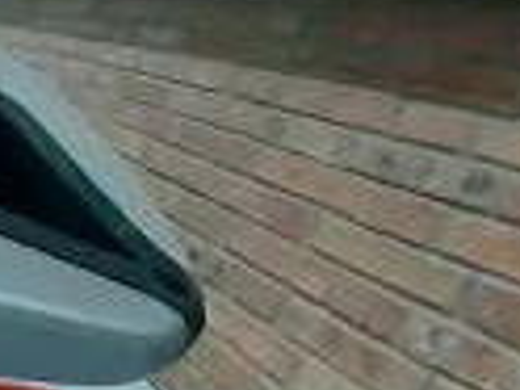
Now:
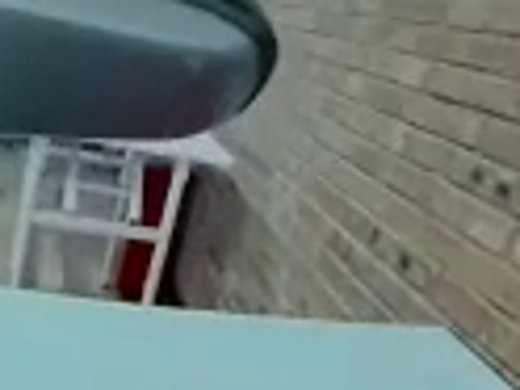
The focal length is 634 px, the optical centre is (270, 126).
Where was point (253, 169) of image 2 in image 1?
out of view
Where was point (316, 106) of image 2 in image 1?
hidden
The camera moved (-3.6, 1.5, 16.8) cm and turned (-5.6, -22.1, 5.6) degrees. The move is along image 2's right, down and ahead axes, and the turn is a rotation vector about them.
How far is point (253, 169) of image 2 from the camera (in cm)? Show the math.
Match in image 1: out of view, so can't triangulate
Depth ≈ 188.8 cm
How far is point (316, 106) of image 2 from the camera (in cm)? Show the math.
Match in image 1: hidden, so can't triangulate
Depth ≈ 155.2 cm
